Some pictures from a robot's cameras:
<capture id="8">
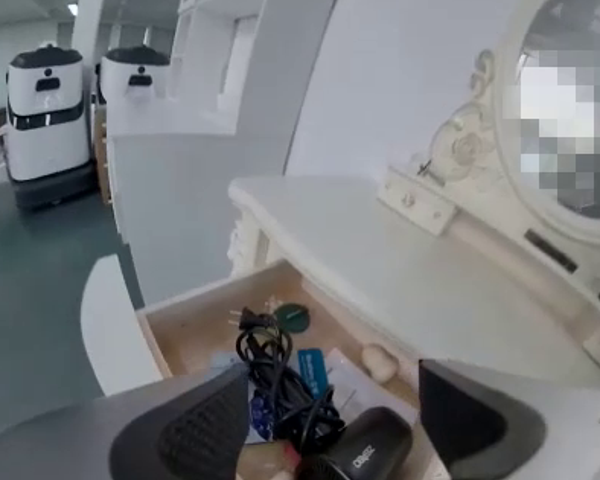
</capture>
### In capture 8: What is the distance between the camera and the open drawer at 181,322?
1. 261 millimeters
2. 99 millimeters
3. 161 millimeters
1

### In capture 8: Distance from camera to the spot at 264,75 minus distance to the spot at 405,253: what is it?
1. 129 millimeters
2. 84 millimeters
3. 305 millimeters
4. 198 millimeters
3

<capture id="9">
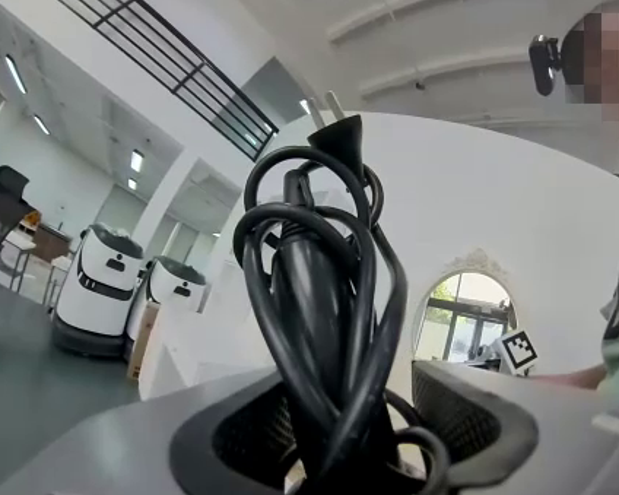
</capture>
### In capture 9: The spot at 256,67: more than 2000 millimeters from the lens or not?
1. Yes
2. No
1

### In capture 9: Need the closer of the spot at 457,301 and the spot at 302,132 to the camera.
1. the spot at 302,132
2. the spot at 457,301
2

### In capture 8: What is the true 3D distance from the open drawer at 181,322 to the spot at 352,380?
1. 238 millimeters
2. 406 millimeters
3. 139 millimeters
1

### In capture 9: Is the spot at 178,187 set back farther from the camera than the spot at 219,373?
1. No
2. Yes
2

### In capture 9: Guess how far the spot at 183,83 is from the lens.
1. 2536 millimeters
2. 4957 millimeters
1

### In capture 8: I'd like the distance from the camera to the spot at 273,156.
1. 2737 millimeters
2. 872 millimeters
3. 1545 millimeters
2

